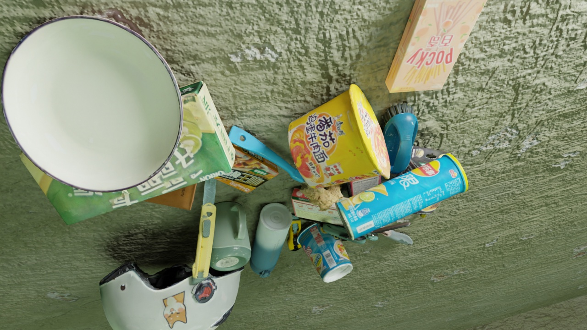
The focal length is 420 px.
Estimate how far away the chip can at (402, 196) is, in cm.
71.0
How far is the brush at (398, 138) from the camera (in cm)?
69.2
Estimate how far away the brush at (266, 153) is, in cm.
68.9
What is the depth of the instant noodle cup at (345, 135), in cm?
60.9
